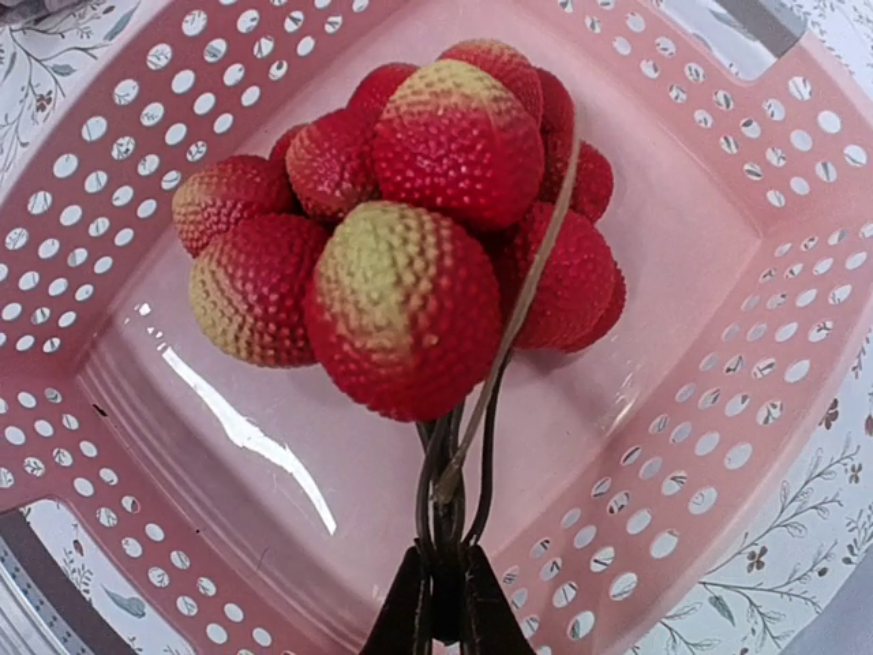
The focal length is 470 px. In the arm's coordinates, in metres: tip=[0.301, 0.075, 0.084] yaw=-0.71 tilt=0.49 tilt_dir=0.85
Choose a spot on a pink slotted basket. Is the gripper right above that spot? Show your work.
Pink slotted basket: pixel (262, 491)
Where the gripper would land: (444, 561)
Error right in the image ≈ -0.072 m
Error up in the image ≈ -0.009 m, ignoring height (the point only appears above the landing spot because of the viewpoint)
Image right, in the arm's axes = (cos(yaw), sin(yaw)) = (cos(-0.71), sin(-0.71)) = (0.758, -0.652)
Image up, in the arm's axes = (-sin(yaw), cos(yaw)) = (0.652, 0.758)
Move = error right × image right + error up × image up = -0.072 × (0.758, -0.652) + (-0.009) × (0.652, 0.758) = (-0.060, 0.040) m
Goal = tip + move = (0.301, 0.075) + (-0.060, 0.040) = (0.241, 0.115) m
Length of the move = √((-0.060)² + 0.040²) = 0.072 m
Lined up (within 0.02 m)? 0.072 ≥ 0.02, so no
